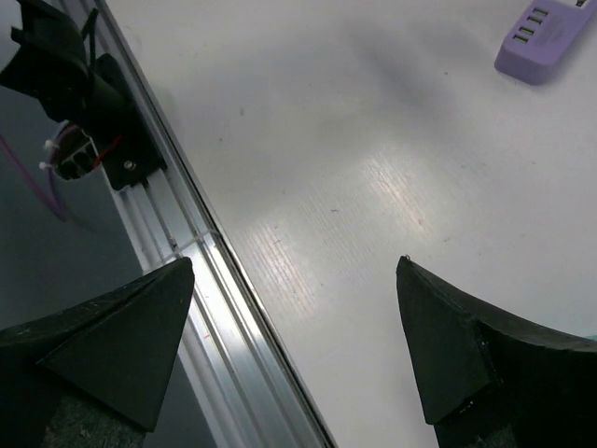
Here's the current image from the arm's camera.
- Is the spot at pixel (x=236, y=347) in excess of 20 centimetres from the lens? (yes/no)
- Yes
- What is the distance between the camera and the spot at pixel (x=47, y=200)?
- 46.9 centimetres
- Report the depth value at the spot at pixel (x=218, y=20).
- 46.8 centimetres
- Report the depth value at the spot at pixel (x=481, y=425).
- 7.6 centimetres
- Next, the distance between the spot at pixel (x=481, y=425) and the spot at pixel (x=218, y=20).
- 51.7 centimetres
